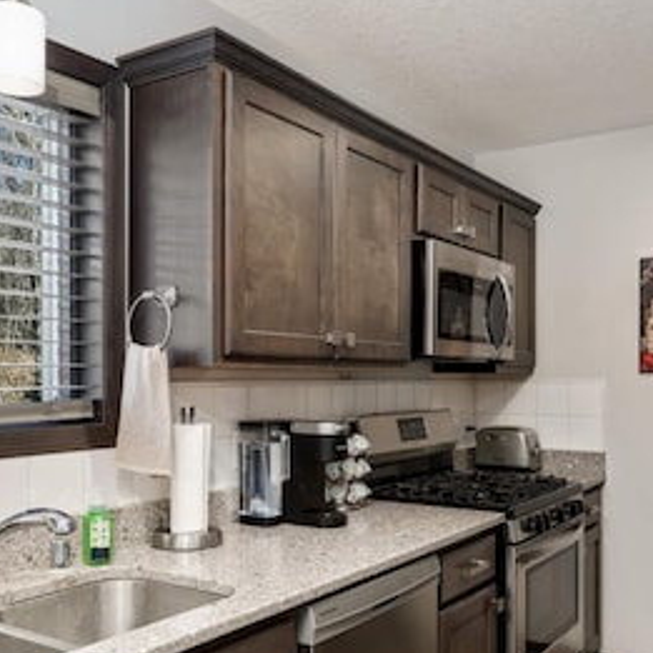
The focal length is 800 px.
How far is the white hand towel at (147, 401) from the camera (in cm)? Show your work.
Edge pixels: (144, 345), (143, 475)
Physical span ≈ 33.6 cm
Span in pixels = sqrt((144 - 143)^2 + (475 - 345)^2) = 130 px
Depth = focal length * physical span / span in pixels = 800 * 33.6 / 130 = 206.8 cm
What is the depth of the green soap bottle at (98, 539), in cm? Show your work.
Edge pixels: (98, 505), (99, 566)
Physical span ≈ 15.1 cm
Span in pixels = sqrt((99 - 98)^2 + (566 - 505)^2) = 61 px
Depth = focal length * physical span / span in pixels = 800 * 15.1 / 61 = 198.0 cm
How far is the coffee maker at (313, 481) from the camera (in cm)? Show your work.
Edge pixels: (320, 420), (313, 527)
Physical span ≈ 33.3 cm
Span in pixels = sqrt((320 - 313)^2 + (527 - 420)^2) = 107 px
Depth = focal length * physical span / span in pixels = 800 * 33.3 / 107 = 249.0 cm
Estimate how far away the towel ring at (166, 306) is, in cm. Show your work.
Edge pixels: (164, 285), (164, 348)
Physical span ≈ 16.9 cm
Span in pixels = 348 - 285 = 63 px
Depth = focal length * physical span / span in pixels = 800 * 16.9 / 63 = 214.6 cm
